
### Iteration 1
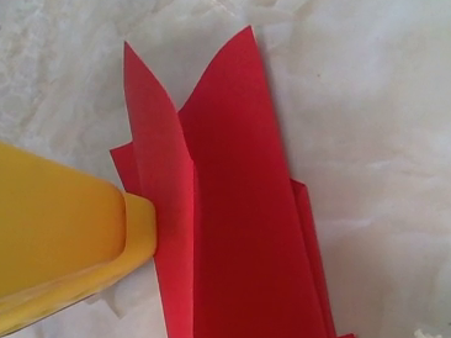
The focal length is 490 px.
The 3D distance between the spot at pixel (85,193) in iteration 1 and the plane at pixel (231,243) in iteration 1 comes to 0.04 metres.
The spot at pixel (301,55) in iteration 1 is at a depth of 0.14 metres.

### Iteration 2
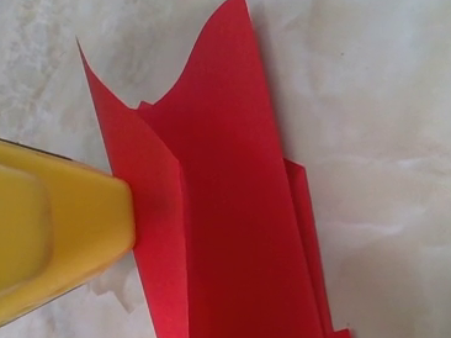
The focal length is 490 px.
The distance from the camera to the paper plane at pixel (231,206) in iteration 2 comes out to 0.12 metres.
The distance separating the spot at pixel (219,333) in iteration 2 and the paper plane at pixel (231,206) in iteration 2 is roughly 0.03 metres.
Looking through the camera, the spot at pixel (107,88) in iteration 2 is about 0.22 metres away.
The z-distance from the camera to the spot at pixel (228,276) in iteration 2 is 0.11 metres.
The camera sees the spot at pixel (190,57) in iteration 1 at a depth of 0.18 metres.
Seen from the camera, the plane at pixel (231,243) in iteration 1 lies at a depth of 0.11 metres.
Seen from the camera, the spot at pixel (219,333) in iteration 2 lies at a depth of 0.10 metres.
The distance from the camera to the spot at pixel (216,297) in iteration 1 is 0.11 metres.
